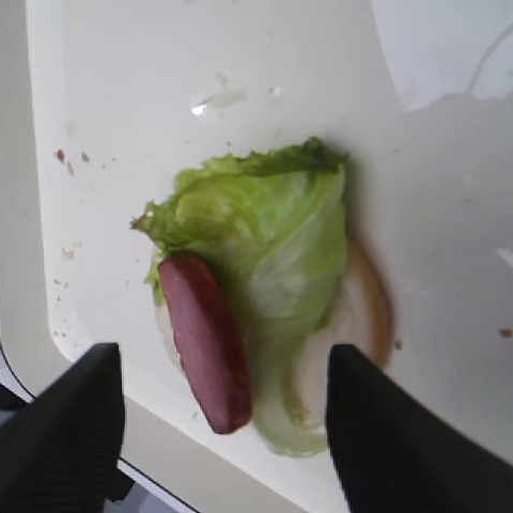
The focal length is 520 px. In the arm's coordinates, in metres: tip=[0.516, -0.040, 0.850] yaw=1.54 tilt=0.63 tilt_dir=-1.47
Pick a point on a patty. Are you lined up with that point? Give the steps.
Patty: at (206, 336)
Spot straight below the gripper: (308, 305)
Offset right in the image: about -0.026 m
Offset up in the image: about -0.013 m
Image right, in the arm's axes = (cos(yaw), sin(yaw)) = (cos(1.54), sin(1.54)) = (0.031, 1.000)
Image up, in the arm's axes = (-sin(yaw), cos(yaw)) = (-1.000, 0.031)
Move = offset right * image right + offset up * image up = -0.026 * (0.031, 1.000) + (-0.013) * (-1.000, 0.031) = (0.012, -0.026) m
Goal = tip + move = (0.516, -0.040) + (0.012, -0.026) = (0.528, -0.066) m
Distance to move = sqrt(0.012^2 + (-0.026)^2) = 0.029 m
Lined up (within 0.02 m)? 0.029 >= 0.02, so no
